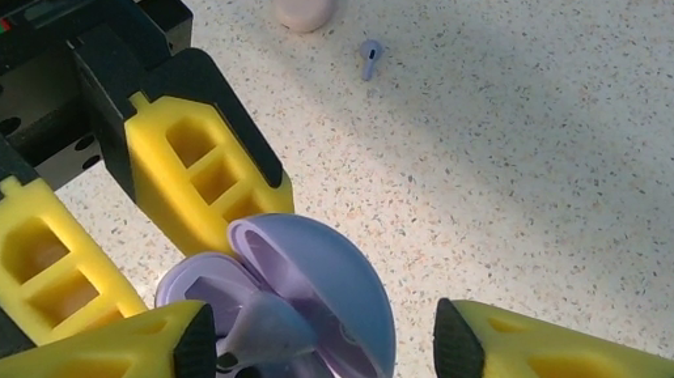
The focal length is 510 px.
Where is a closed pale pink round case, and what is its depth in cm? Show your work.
Pixel: (302, 3)
Opposite edges: (274, 3), (334, 3)
Apparent size = 334 - 274 = 60 px
Physical size ≈ 4.8 cm
Depth = focal length * physical size / apparent size = 510 * 4.8 / 60 = 40.8 cm
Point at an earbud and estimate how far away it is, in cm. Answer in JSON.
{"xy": [270, 330], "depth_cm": 10.8}
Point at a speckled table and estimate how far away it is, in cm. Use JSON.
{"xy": [525, 12], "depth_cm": 39.6}
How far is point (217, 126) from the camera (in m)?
0.120
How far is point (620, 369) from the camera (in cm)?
6.3
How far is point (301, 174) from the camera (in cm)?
37.6
